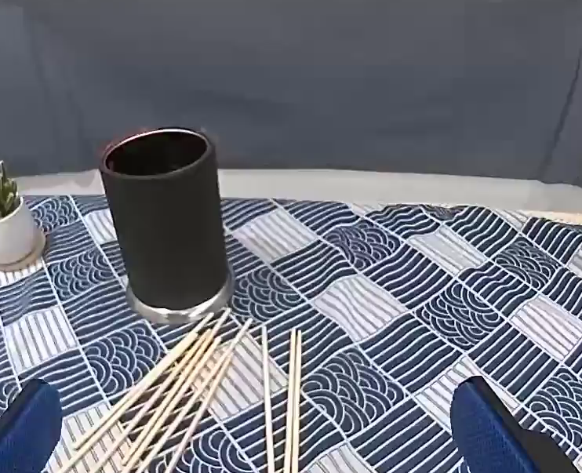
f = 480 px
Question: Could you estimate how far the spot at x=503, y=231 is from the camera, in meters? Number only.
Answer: 0.582

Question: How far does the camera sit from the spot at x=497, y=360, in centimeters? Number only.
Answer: 42.7

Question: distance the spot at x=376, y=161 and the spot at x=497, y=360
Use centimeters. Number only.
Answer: 34.6

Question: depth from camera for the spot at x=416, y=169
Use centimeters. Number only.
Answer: 68.0

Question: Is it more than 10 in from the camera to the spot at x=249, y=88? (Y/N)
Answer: Y

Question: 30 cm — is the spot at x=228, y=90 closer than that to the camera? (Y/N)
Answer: N

